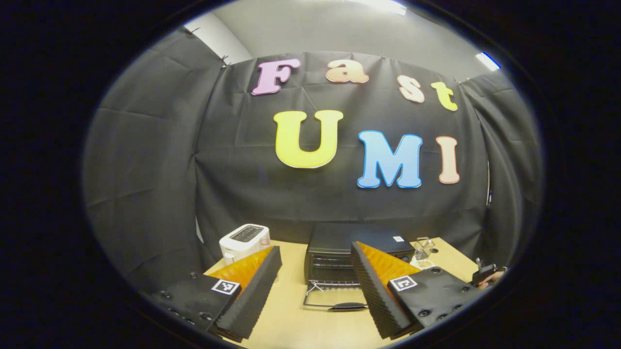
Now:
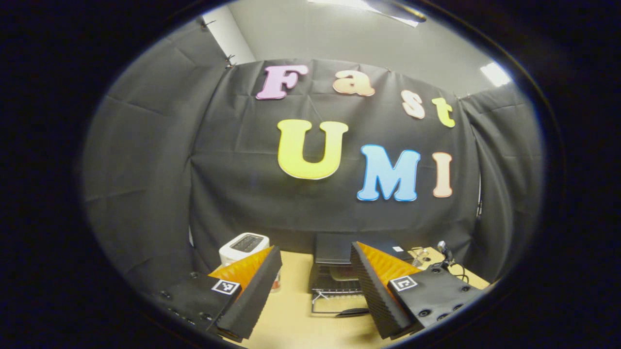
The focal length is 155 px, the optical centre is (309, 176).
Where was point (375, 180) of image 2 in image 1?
[376, 166]
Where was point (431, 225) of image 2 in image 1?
[438, 213]
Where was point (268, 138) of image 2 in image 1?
[266, 131]
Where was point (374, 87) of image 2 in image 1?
[368, 74]
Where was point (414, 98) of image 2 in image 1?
[411, 82]
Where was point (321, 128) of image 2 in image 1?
[316, 117]
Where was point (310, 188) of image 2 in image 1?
[309, 177]
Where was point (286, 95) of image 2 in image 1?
[280, 89]
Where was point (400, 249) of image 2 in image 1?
[402, 239]
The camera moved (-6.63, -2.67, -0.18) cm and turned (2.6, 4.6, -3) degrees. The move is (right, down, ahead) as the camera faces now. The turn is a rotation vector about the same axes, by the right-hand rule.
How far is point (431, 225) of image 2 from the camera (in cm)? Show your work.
Match in image 1: (438, 213)
Lens distortion: too large to triangulate
Depth ≈ 70.1 cm
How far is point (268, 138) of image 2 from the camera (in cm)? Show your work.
Match in image 1: (266, 131)
Lens distortion: too large to triangulate
Depth ≈ 74.6 cm
